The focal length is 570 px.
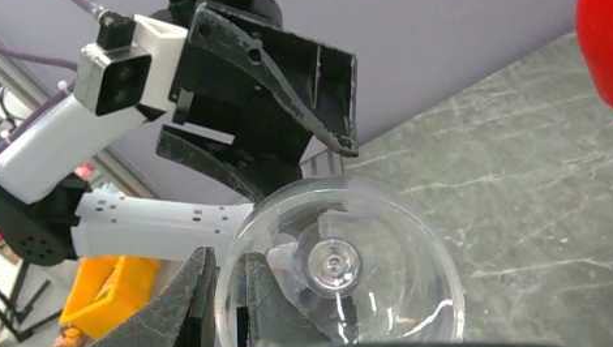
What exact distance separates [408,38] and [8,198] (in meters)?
0.542

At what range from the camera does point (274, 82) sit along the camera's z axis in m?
0.318

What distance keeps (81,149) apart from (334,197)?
373 mm

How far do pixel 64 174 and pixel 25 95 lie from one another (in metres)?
0.320

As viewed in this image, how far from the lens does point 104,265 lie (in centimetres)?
93.8

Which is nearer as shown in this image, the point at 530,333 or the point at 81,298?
the point at 530,333

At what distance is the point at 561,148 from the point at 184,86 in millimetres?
461

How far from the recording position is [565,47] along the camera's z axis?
2.500 feet

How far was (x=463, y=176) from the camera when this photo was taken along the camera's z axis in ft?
2.308

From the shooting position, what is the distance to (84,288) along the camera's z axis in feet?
2.939

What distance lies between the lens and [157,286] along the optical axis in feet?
2.993

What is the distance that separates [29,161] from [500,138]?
534 millimetres

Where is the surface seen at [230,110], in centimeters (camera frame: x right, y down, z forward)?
(-5.2, -4.2, 37.6)

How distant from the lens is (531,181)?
640 mm

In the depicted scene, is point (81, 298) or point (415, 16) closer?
point (415, 16)

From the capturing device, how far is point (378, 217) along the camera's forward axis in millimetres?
193

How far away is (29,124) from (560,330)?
0.510m

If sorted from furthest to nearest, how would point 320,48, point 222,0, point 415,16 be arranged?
1. point 415,16
2. point 222,0
3. point 320,48

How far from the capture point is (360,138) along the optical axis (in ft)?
2.899

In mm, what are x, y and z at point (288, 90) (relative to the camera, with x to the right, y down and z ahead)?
(-11, -46, 318)

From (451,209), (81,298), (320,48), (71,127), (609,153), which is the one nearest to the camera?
(320,48)

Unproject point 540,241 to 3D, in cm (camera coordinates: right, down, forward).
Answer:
(23.0, 6.8, 58.2)

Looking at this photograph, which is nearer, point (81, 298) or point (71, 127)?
point (71, 127)
